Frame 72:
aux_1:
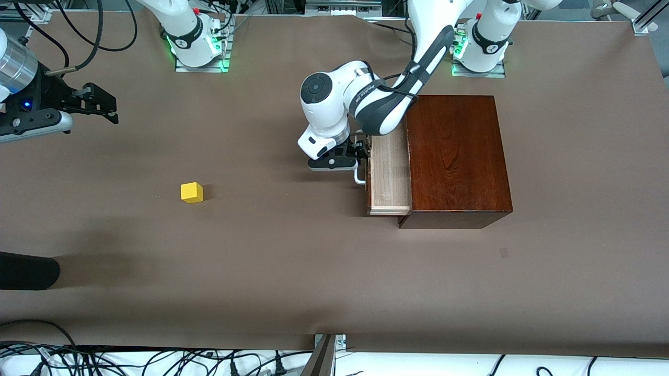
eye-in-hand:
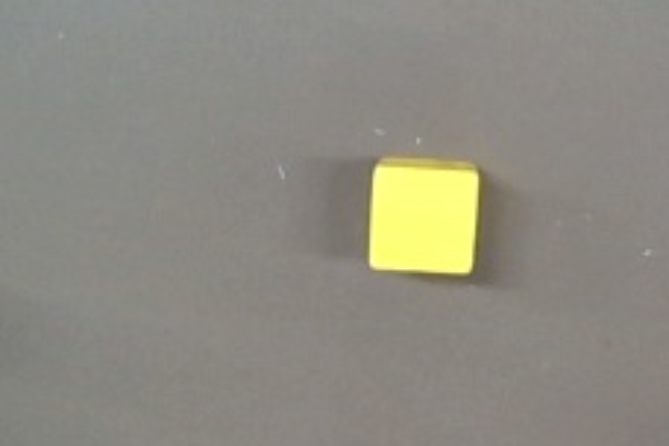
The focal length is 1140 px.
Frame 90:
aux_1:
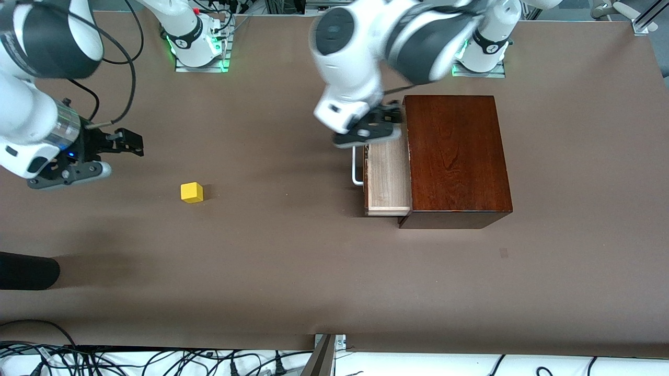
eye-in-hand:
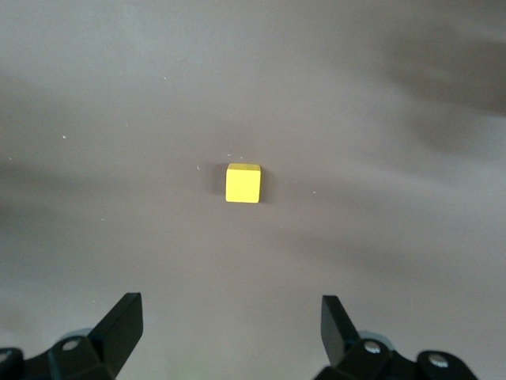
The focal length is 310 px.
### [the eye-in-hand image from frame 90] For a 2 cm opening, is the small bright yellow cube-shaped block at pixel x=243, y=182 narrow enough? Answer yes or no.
No.

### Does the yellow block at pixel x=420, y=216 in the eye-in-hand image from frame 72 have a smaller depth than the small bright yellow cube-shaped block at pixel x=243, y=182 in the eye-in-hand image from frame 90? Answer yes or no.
No.

